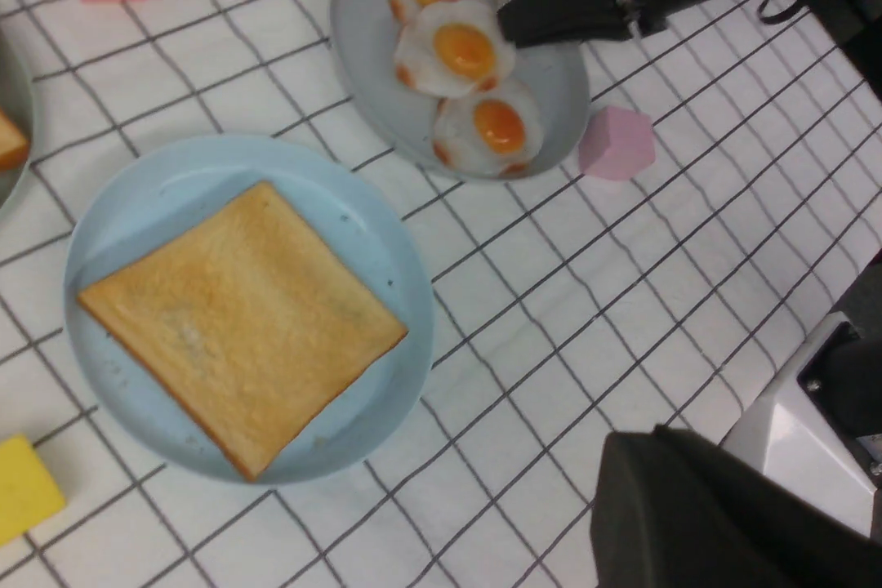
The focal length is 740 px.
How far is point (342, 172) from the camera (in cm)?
40.5
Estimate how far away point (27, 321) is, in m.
0.34
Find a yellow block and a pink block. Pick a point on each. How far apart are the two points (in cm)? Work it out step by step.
Yellow block: at (2, 488), depth ≈ 28.5 cm
Pink block: at (615, 156), depth ≈ 47.7 cm
Gap across the image ≈ 34.4 cm
Depth gap = 47.7 − 28.5 = 19.2 cm
Distance = √(gap across the image² + depth gap²) = √(34.4² + 19.2²) = 39.4 cm
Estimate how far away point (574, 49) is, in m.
0.52
